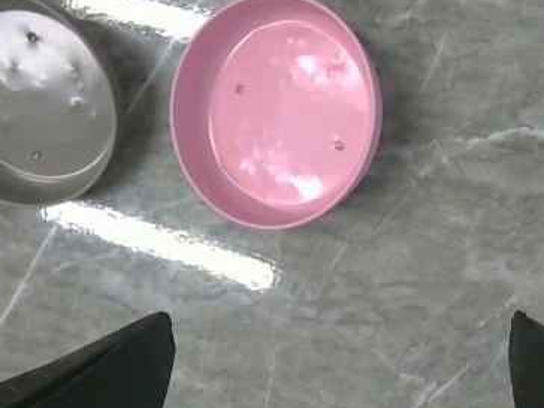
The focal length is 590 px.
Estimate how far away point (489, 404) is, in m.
0.323
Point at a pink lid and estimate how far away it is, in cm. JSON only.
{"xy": [275, 94], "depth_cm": 30.4}
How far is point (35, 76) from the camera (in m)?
0.318
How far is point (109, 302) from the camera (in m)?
0.349
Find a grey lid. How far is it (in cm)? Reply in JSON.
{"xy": [12, 97], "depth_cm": 32.3}
